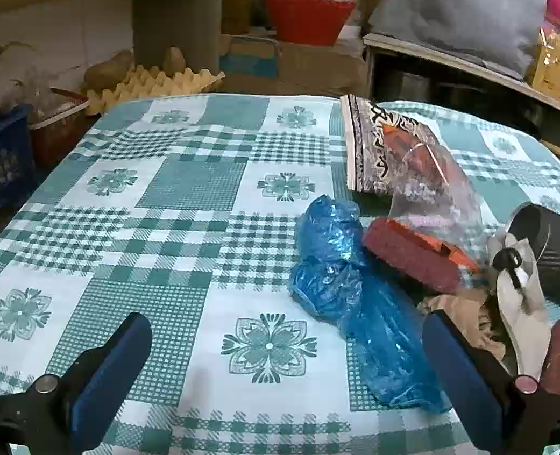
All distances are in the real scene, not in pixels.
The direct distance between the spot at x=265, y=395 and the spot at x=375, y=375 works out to 0.052m.
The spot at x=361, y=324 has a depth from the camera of 0.157m.
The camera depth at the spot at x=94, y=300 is 0.176m.
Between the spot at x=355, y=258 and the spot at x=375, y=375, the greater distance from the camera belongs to the spot at x=355, y=258.
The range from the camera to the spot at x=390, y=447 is 0.122m.
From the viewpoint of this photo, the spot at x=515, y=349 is 0.138m away.
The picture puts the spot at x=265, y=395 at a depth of 0.143m.
